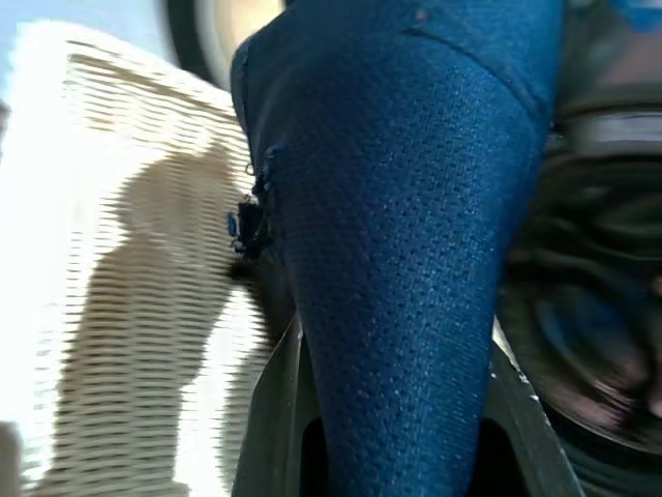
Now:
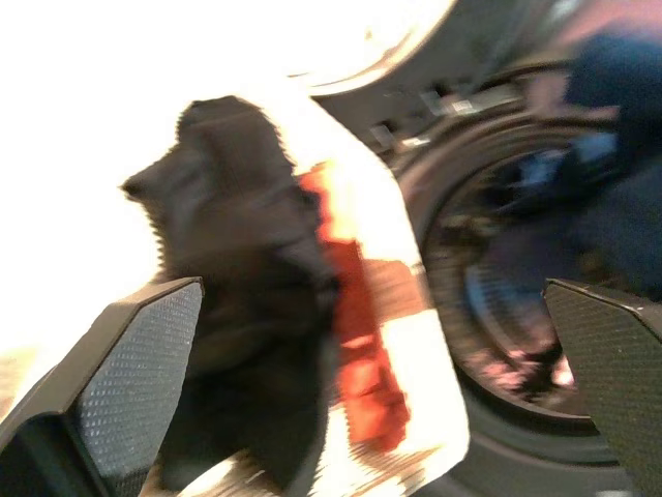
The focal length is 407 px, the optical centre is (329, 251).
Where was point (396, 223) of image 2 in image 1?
hidden
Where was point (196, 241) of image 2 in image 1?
[291, 310]
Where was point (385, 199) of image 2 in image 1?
hidden
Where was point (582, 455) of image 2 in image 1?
out of view
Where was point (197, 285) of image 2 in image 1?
on the gripper
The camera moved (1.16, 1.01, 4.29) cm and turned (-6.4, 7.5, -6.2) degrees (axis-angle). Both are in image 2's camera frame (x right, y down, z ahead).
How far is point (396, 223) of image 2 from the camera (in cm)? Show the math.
In image 1: hidden, so can't triangulate
Depth ≈ 47.4 cm
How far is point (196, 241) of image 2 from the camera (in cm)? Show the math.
In image 1: (291, 310)
Lens distortion: small
With the camera's turn undone = (291, 310) rotated by (6.4, -7.5, 6.2) degrees = (233, 258)
Shift in x = 233 - 196 = 37 px
Pixels from centre = 233 - 329 = -96 px
Depth = (focal length * move right - pixels from centre * move ahead) / shift = (407 * 1.16 - (-96) * 4.29) / 37 = (472.12 - (-411.84)) / 37 = 883.96 / 37 = 23.9 cm
